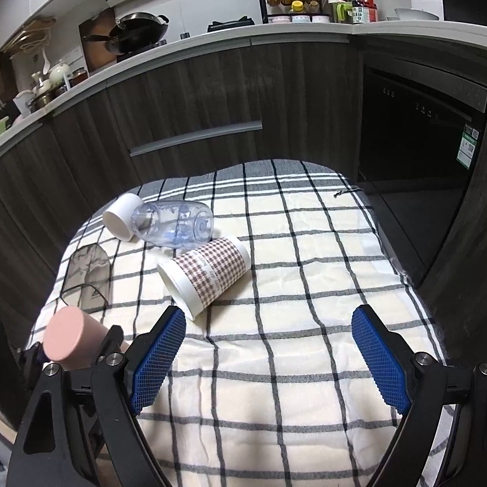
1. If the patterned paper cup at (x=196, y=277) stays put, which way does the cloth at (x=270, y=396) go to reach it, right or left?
Left
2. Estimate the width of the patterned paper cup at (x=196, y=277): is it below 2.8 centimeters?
No
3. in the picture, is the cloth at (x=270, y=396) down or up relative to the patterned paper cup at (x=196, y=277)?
Down
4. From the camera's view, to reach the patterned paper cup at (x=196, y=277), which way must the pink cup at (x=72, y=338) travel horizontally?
Right
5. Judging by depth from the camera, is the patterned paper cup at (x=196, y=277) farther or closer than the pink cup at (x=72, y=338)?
Farther
